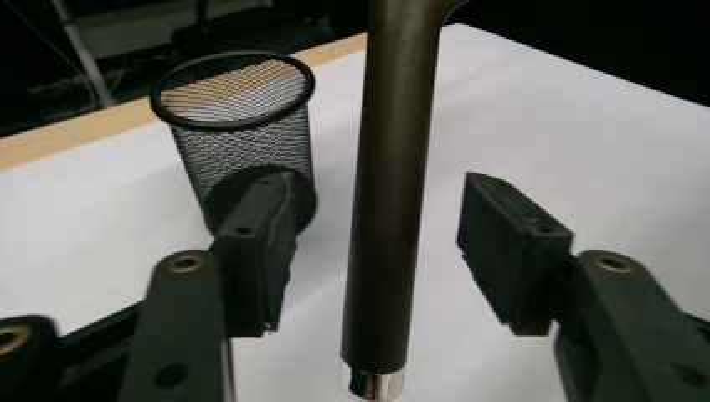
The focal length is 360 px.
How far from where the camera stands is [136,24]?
1.333 m

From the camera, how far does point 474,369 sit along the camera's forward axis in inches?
7.48

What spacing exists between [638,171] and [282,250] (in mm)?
345

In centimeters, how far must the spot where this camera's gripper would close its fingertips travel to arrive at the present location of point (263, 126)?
9.8

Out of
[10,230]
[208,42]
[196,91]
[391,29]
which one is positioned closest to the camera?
[391,29]

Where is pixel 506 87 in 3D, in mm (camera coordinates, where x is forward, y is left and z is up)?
(414, -173, 130)

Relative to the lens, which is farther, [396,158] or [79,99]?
[79,99]

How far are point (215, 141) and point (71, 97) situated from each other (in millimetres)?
1915

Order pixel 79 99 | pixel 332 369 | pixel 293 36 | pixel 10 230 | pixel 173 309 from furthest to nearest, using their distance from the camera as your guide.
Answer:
1. pixel 79 99
2. pixel 293 36
3. pixel 10 230
4. pixel 332 369
5. pixel 173 309

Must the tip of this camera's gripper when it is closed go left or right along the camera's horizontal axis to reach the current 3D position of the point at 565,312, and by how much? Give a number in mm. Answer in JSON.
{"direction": "right", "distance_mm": 33}

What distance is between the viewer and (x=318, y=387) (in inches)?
7.18

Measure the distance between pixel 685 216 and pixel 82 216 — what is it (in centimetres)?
44.8

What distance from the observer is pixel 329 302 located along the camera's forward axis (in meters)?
0.217

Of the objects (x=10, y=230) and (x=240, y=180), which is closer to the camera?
(x=240, y=180)

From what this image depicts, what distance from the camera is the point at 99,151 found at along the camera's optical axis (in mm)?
319

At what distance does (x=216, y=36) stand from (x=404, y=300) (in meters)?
1.153

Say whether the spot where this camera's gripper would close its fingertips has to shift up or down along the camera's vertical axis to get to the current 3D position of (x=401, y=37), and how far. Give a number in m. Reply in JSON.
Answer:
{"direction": "up", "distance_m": 0.043}

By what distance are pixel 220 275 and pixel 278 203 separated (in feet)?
0.083

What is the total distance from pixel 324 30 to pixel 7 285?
3.567ft

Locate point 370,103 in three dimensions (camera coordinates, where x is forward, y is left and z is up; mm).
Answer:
(94, -4, 25)

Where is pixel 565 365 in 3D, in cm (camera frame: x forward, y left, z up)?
(7.0, -4.1, -3.2)

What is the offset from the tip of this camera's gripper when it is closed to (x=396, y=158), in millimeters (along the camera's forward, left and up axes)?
(-19, -1, 13)

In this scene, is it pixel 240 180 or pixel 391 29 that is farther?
pixel 240 180

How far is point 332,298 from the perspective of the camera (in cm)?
21.9

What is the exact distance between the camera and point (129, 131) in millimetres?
342

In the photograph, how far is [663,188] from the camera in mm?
295

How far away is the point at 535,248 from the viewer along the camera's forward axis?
0.074m
